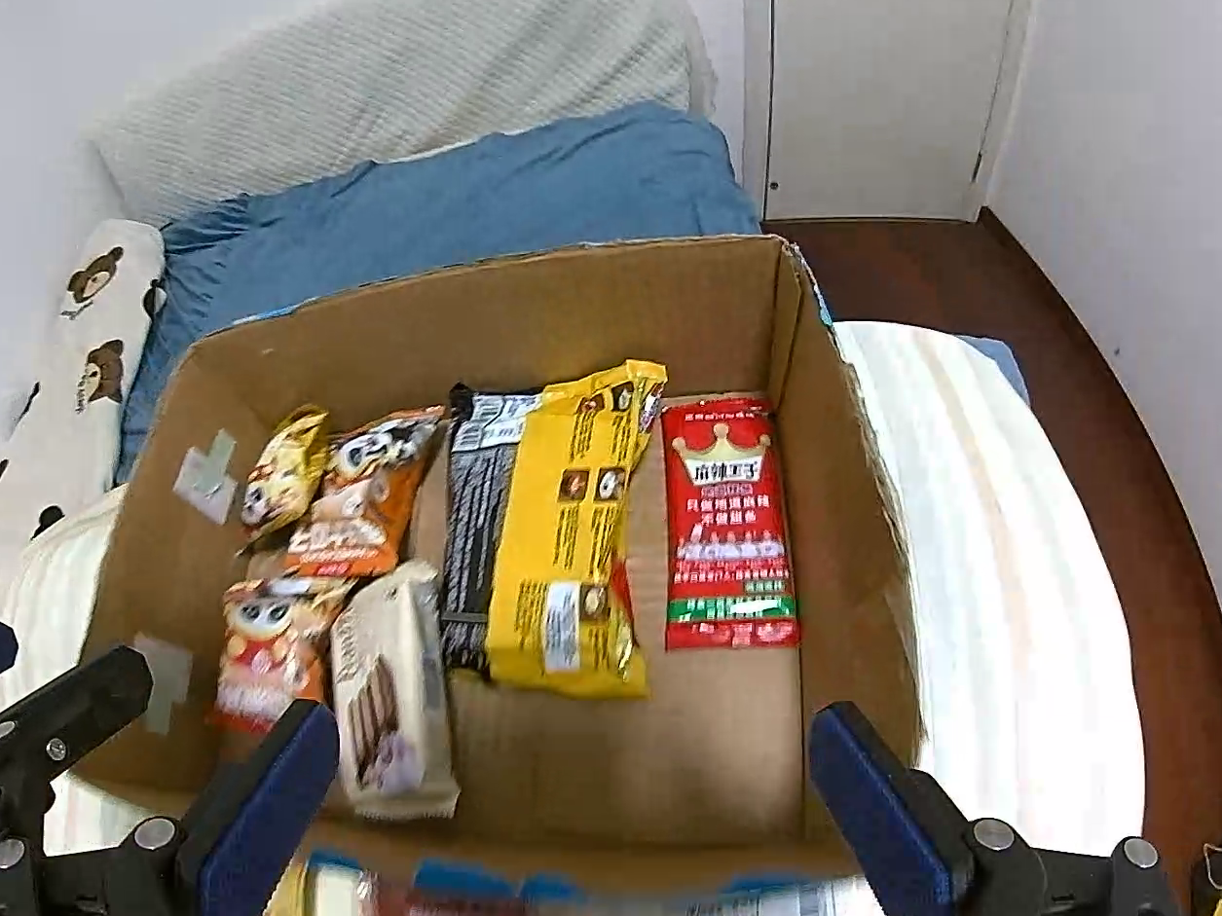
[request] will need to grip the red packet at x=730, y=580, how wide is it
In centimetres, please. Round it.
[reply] 6 centimetres wide.
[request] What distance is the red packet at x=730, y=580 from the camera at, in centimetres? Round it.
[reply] 29 centimetres or so.
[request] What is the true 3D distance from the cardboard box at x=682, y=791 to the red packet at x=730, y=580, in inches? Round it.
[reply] About 4 inches.
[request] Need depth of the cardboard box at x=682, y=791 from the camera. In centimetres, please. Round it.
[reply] I'd estimate 26 centimetres.
